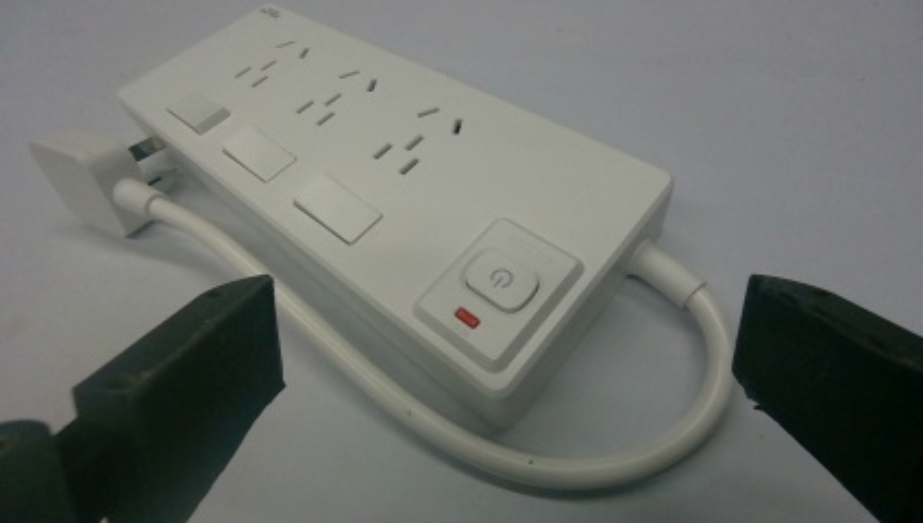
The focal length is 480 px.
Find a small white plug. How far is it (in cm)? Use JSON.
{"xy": [85, 160], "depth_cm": 16.2}
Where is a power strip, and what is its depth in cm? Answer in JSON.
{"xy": [466, 219], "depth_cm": 13.9}
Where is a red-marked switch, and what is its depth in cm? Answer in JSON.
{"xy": [462, 312], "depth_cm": 11.9}
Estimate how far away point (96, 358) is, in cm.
15.6
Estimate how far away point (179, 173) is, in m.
0.20
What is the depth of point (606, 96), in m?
0.20
